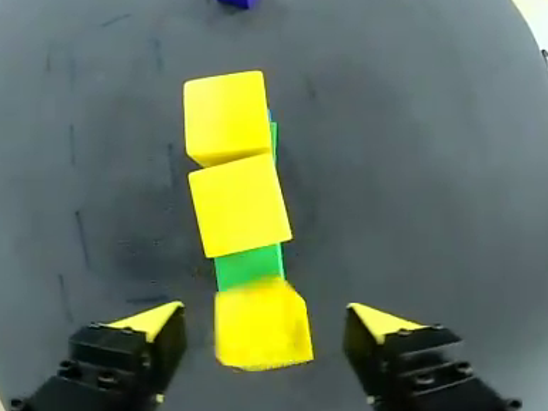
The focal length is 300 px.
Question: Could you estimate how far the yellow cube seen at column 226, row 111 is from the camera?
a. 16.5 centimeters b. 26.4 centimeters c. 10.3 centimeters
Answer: c

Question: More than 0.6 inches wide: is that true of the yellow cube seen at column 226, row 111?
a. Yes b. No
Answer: a

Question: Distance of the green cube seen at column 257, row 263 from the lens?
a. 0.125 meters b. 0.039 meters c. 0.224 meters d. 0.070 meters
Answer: a

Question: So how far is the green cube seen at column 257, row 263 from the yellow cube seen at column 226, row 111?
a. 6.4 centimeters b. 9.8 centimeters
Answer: a

